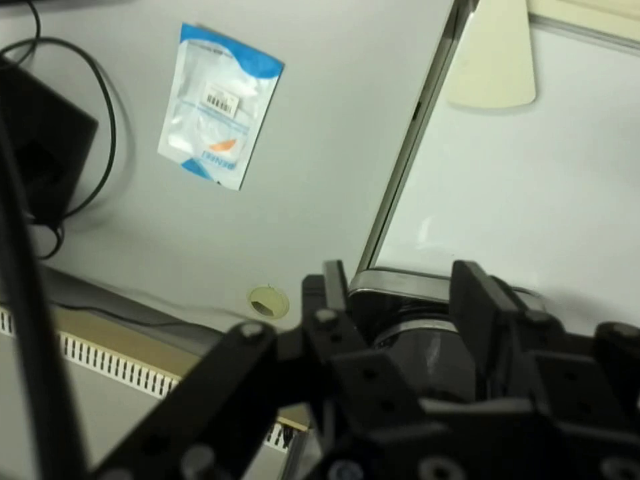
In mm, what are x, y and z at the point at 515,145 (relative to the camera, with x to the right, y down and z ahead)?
(178, -86, 450)

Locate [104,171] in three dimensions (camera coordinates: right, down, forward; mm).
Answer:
(-352, -111, 792)

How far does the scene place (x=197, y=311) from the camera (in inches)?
34.14

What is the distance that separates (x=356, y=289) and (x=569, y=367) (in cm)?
41.6

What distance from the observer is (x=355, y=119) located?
0.631m

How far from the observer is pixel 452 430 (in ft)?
0.292

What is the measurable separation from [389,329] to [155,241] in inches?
19.18

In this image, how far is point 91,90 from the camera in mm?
733

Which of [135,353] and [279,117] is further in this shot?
[135,353]

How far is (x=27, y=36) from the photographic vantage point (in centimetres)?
72.5

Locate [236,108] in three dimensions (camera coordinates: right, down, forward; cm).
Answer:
(-11.6, -18.2, 67.4)

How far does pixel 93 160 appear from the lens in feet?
2.590

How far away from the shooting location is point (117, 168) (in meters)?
0.781

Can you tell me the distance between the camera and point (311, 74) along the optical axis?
62.3cm

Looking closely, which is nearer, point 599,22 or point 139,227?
point 599,22

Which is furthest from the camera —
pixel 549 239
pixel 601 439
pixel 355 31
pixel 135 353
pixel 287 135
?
pixel 135 353

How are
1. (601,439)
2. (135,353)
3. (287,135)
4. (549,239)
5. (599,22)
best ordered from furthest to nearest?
1. (135,353)
2. (287,135)
3. (549,239)
4. (599,22)
5. (601,439)

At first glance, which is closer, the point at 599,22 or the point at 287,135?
the point at 599,22

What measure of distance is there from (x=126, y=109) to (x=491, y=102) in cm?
53.3

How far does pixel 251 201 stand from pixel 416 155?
1.057ft

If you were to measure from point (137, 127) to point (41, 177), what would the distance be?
0.196 meters

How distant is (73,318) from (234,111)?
1.545 ft

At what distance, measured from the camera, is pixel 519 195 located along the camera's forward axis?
0.466m
